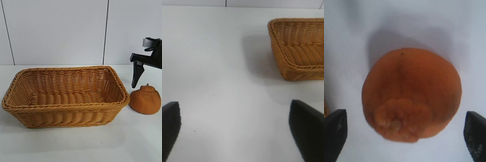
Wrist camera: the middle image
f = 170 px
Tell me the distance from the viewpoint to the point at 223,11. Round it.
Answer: 26 inches
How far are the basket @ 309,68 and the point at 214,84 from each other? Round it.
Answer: 9 inches
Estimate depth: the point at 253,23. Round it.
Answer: 25 inches
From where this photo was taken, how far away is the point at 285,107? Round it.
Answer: 17 inches
